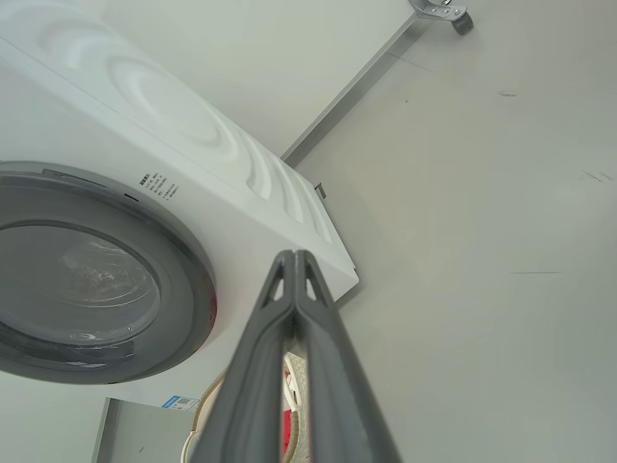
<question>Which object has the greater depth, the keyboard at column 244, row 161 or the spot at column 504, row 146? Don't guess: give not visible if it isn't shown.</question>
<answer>not visible</answer>
